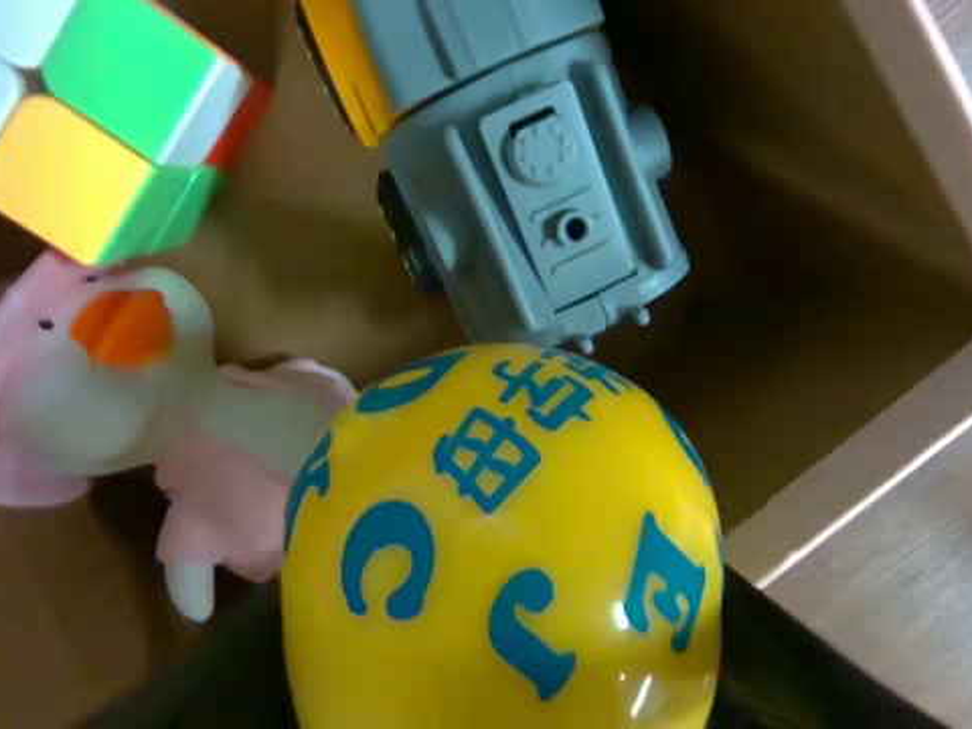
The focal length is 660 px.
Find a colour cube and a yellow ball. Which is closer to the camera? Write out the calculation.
Colour cube: pixel (53, 102), depth ≈ 12.0 cm
Yellow ball: pixel (499, 537), depth ≈ 6.7 cm
Comparison: 6.7 < 12.0
Answer: yellow ball
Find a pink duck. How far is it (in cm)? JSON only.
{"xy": [84, 385], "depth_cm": 13.7}
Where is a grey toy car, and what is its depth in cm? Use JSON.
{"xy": [519, 173], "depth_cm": 11.4}
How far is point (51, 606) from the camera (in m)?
0.14
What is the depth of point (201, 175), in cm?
15.3
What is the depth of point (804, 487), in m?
0.11
